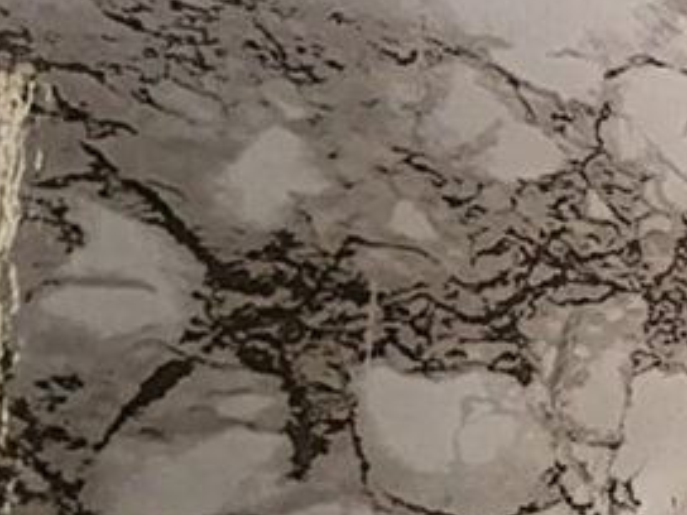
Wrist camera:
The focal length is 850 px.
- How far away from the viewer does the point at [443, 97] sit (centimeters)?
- roughly 12.6 centimeters
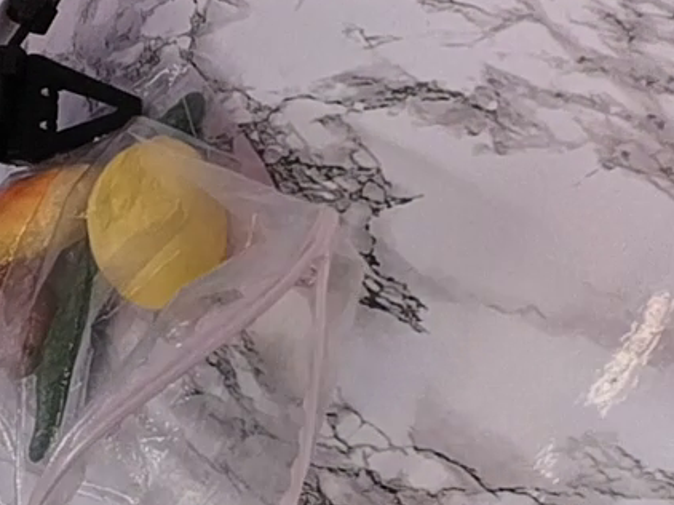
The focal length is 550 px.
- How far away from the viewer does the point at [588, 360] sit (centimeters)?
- roughly 18.6 centimeters
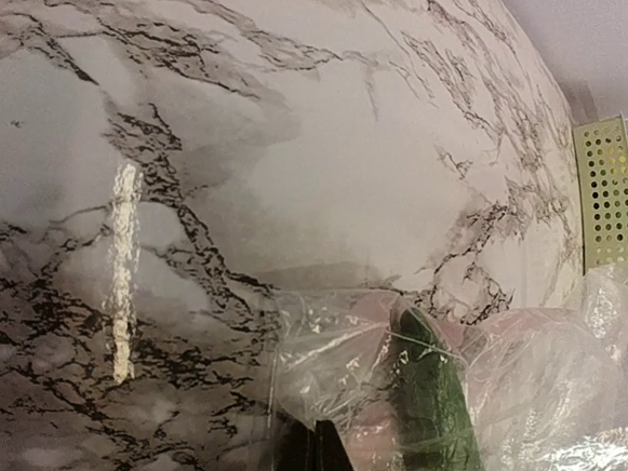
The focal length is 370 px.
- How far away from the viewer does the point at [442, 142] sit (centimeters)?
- roughly 15.7 centimeters
